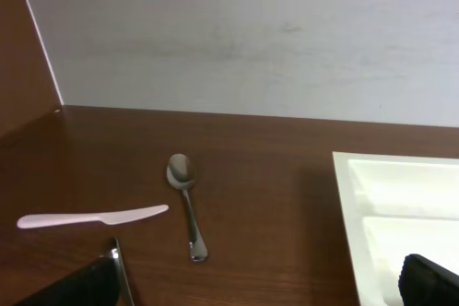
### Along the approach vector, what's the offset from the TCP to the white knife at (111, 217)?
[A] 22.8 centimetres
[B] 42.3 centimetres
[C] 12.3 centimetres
A

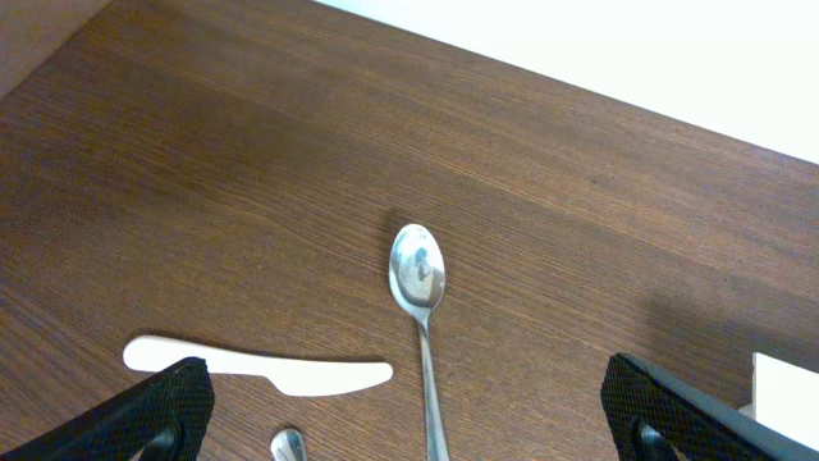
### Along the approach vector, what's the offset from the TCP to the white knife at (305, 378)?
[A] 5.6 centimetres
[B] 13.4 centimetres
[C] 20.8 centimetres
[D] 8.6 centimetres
B

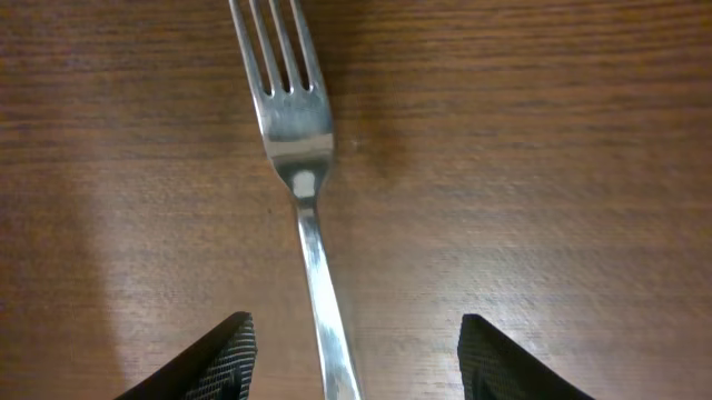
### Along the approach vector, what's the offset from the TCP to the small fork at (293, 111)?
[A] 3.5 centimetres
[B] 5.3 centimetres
B

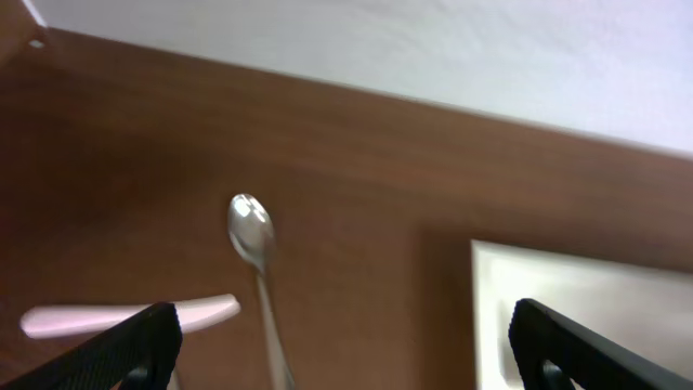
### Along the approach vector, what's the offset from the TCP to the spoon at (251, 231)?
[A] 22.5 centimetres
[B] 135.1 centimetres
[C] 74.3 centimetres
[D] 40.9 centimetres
A

